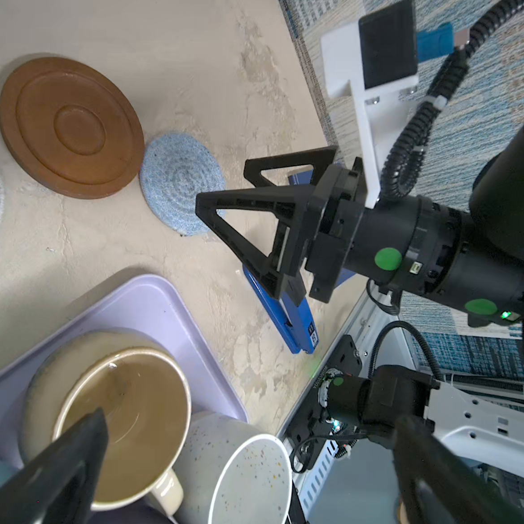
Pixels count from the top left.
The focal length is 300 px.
Before grasping the wooden coaster @ <69, 122>, does the gripper need to go left?
Answer: yes
Next target the blue-grey woolly coaster @ <180, 171>: what gripper-frame move gets the fingertips there? Roughly is fine.
Answer: left by 8 cm, then up by 2 cm, then forward by 26 cm
Gripper needs to face the speckled white cup. What's the shift across and up/down? Roughly is fine.
Answer: left by 1 cm, then down by 20 cm
How far apart sideways are the gripper tips and the beige mug @ <153, 418>, and in what direction? Roughly is fine.
Answer: left by 7 cm
Figure out if the end effector must move up or down in its own image frame to point at the wooden coaster @ <69, 122>.
Answer: up
